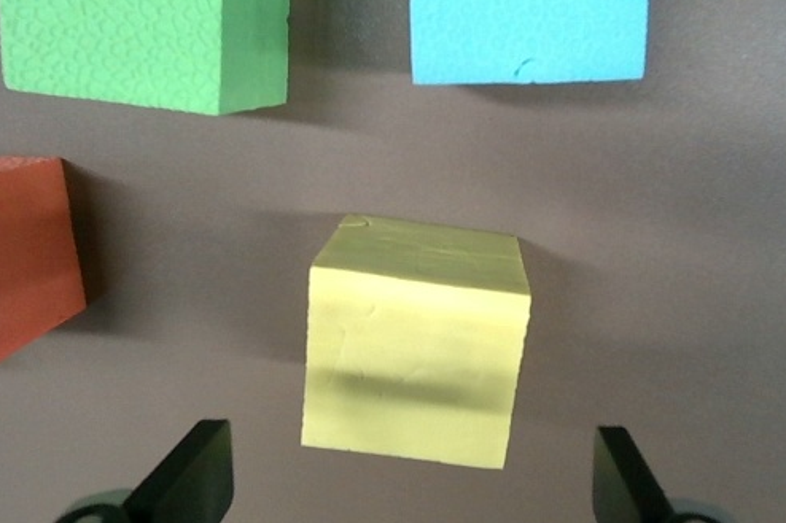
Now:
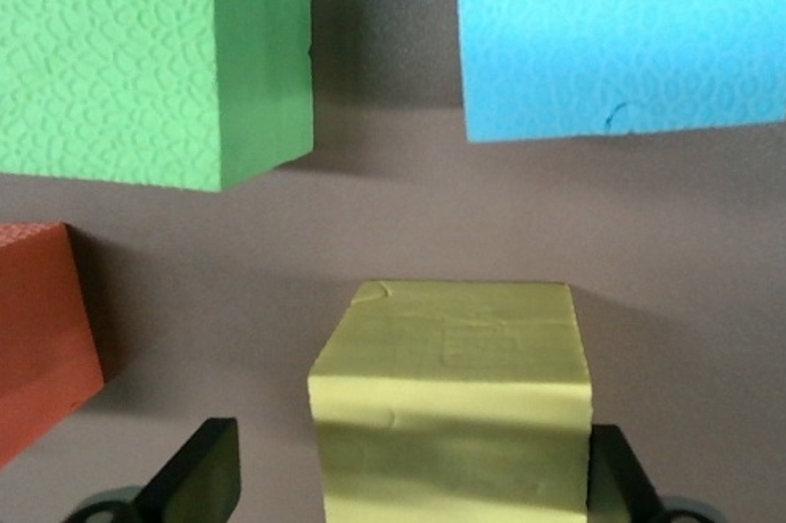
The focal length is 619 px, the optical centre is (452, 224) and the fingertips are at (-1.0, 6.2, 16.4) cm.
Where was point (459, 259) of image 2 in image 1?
[405, 201]
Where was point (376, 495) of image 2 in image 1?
[349, 372]
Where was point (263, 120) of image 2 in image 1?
[251, 66]
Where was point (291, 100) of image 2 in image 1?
[272, 56]
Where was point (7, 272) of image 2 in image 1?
[12, 191]
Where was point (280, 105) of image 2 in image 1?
[264, 58]
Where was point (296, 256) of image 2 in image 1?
[267, 194]
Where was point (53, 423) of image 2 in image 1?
[45, 330]
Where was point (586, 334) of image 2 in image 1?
[528, 268]
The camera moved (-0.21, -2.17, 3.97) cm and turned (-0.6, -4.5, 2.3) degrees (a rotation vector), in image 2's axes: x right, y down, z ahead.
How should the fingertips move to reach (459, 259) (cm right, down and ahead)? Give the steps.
In image 1: (405, 201)
Lens distortion: small
With the camera's turn undone = (405, 201) rotated by (0.6, 4.5, -2.3) degrees = (453, 196)
Disparity in y = 196 - 259 = -63 px
Pixels from centre = 196 - 224 = -28 px
Depth = (focal length * move down - pixels from centre * move ahead) / disparity = (619 * (-2.17) - (-28) * 3.97) / (-63) = (-1343.23 - (-111.16)) / (-63) = -1232.07 / (-63) = 19.6 cm
Right of the camera = (x - centre x) * depth / focal length = (459 - 452) * 19.6 / 619 = 0.2 cm
Down from the camera = (y - centre y) * depth / focal length = (259 - 224) * 19.6 / 619 = 1.1 cm
From the fingertips = (right, down, depth) - fingertips = (0.2, 1.1, 19.6) - (-1.0, 6.2, 16.4) = (1.2, -5.1, 3.2) cm
Would the fingertips close on that exact spot? no
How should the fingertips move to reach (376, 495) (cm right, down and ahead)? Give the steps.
In image 1: (349, 372)
Lens distortion: small
With the camera's turn undone = (349, 372) rotated by (0.6, 4.5, -2.3) degrees = (404, 367)
Disparity in y = 367 - 495 = -128 px
Pixels from centre = 367 - 224 = 143 px
Depth = (focal length * move down - pixels from centre * move ahead) / disparity = (619 * (-2.17) - 143 * 3.97) / (-128) = (-1343.23 - 567.71) / (-128) = -1910.94 / (-128) = 14.9 cm
Right of the camera = (x - centre x) * depth / focal length = (376 - 452) * 14.9 / 619 = -1.8 cm
Down from the camera = (y - centre y) * depth / focal length = (495 - 224) * 14.9 / 619 = 6.5 cm
From the fingertips = (right, down, depth) - fingertips = (-1.8, 6.5, 14.9) - (-1.0, 6.2, 16.4) = (-0.8, 0.3, -1.5) cm
Would the fingertips close on that exact spot? yes
